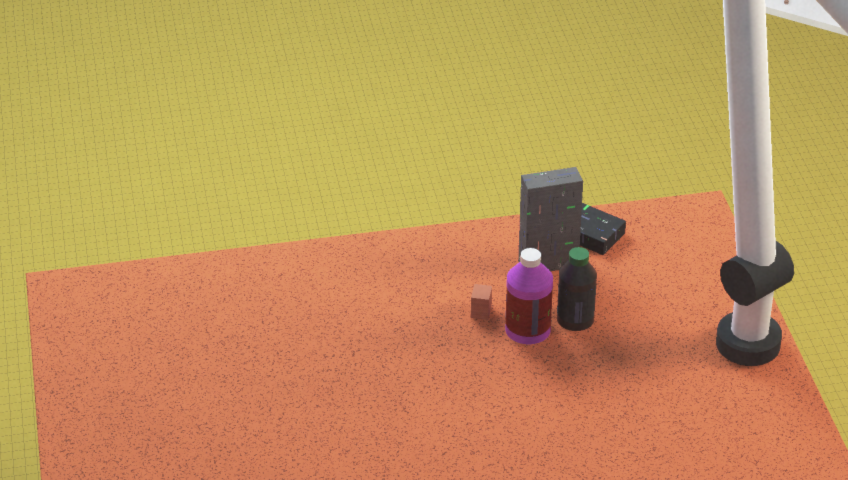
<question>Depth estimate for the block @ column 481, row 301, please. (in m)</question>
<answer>3.32 meters</answer>
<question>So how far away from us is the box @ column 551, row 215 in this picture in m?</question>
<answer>3.36 meters</answer>
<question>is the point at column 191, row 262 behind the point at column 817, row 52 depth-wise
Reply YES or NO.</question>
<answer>NO</answer>
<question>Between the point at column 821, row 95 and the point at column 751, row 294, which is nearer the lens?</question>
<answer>The point at column 751, row 294</answer>
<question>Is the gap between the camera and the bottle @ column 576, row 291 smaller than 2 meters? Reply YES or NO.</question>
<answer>NO</answer>
